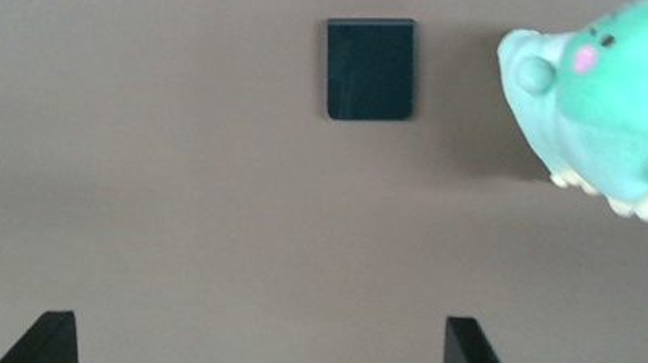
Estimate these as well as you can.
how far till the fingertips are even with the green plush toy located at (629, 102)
About 192 millimeters.
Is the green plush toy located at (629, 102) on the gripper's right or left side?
Going by the photo, right.
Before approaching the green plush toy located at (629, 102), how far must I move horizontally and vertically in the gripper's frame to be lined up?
It's 195 millimeters to the right and 39 millimeters up in the gripper's frame.
